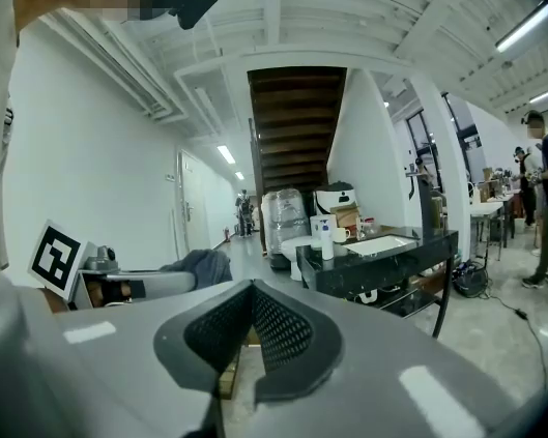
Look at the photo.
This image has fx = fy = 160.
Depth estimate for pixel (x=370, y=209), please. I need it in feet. 6.1
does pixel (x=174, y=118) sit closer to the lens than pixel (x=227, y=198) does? Yep.
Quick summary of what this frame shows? A wide-angle view over a grey surface with dark textured gripper fingers in front, looking into a white-walled workspace with a wooden staircase, a black table holding a bottle and mug, a black-and-white square marker on the left and people on the right.
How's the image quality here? Brightly lit, a bit soft, strong fisheye distortion
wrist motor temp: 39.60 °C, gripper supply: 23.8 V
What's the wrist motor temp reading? The wrist motor temp reads 39.60 °C.
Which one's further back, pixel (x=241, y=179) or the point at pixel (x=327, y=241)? pixel (x=241, y=179)
